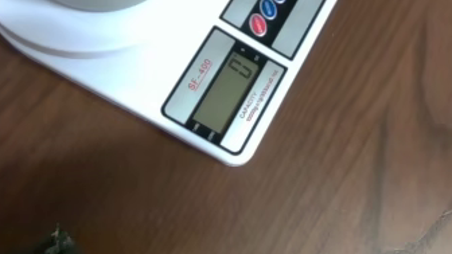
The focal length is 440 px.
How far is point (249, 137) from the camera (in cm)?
27.5
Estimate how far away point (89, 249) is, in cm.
25.7
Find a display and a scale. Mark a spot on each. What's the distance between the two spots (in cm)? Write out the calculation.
Display: pixel (213, 114), depth ≈ 27.2 cm
Scale: pixel (193, 58), depth ≈ 27.7 cm
Gap in the image plane ≈ 3.8 cm
Depth gap = 27.7 - 27.2 = 0.5 cm
Straight-line distance = √(gap in the image plane² + depth gap²) = √(3.8² + 0.5²) = 3.8 cm
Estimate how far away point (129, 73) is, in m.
0.27
